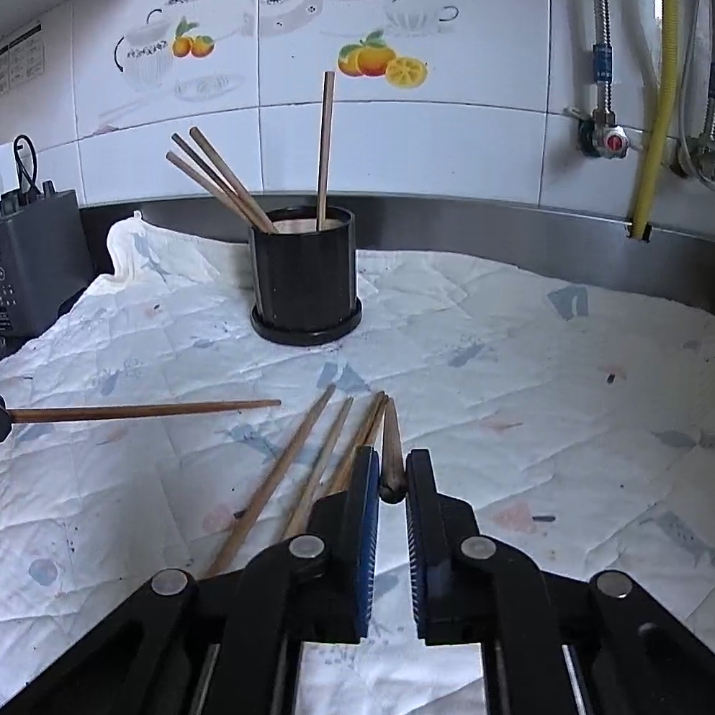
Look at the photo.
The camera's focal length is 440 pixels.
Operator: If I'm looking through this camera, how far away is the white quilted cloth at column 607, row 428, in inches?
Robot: About 12.1 inches from the camera.
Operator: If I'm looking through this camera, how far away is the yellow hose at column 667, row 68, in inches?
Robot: About 12.7 inches from the camera.
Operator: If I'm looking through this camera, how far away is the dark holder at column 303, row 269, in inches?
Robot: About 15.0 inches from the camera.
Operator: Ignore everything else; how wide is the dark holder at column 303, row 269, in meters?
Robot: I'd put it at 0.096 meters.
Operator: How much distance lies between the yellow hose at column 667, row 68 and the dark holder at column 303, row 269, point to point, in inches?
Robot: Around 16.8 inches, point to point.
